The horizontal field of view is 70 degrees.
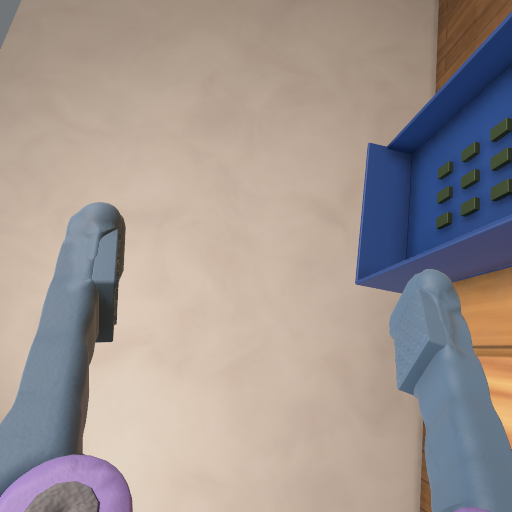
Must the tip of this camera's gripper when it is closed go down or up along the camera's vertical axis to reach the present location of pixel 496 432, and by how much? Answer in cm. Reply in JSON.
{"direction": "down", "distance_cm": 3.3}

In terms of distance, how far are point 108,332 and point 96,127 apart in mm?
2127

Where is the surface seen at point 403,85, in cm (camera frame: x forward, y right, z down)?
(231.0, 92.7, -107.2)

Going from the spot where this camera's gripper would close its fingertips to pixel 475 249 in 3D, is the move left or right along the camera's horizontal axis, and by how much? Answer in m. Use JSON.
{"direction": "right", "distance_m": 0.279}

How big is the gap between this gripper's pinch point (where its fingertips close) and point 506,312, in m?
0.516

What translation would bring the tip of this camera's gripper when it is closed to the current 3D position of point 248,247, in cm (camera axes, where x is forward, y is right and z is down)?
(176.9, -4.3, -4.9)

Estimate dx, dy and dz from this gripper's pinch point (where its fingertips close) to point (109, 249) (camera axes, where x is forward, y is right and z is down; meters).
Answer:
(-0.031, -0.046, -0.007)

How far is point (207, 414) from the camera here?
1.684 m

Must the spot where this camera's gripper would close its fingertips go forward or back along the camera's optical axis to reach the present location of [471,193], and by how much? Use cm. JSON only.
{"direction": "forward", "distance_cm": 48.9}

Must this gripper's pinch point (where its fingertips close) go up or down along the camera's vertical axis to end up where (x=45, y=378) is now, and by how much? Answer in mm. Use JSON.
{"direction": "down", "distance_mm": 18}

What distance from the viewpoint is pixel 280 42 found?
225.2 cm

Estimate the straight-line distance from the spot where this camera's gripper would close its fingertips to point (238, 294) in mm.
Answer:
1715

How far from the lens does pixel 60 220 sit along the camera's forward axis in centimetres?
179.8

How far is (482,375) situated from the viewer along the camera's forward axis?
9.5cm

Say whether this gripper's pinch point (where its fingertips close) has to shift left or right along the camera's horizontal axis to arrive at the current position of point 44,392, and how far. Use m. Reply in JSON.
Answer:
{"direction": "left", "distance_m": 0.041}

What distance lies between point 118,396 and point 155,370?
190 mm

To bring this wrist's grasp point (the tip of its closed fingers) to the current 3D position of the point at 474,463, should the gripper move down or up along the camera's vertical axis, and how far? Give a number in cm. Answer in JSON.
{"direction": "down", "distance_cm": 3.6}

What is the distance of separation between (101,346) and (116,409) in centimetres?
28.6

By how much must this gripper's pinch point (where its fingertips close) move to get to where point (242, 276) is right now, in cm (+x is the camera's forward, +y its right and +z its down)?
(172.8, -7.2, 9.9)

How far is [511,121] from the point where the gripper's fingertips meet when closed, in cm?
61.2
